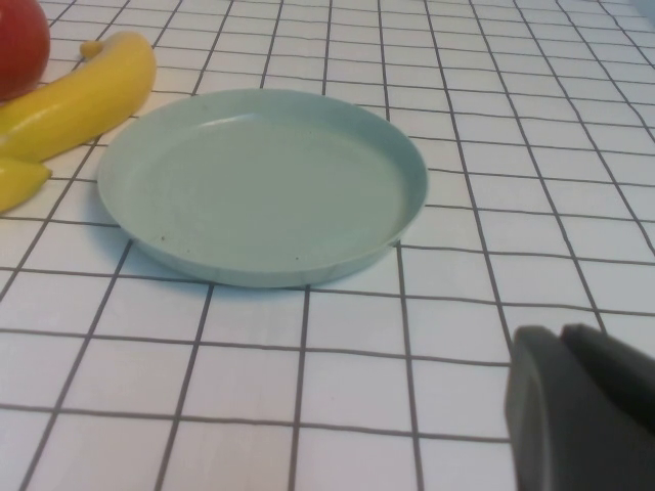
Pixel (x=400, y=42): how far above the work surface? ~0.0 centimetres
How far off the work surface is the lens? ~22.6 centimetres
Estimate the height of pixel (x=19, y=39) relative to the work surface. ~6.1 centimetres
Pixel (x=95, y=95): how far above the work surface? ~3.0 centimetres
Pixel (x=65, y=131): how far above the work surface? ~1.9 centimetres
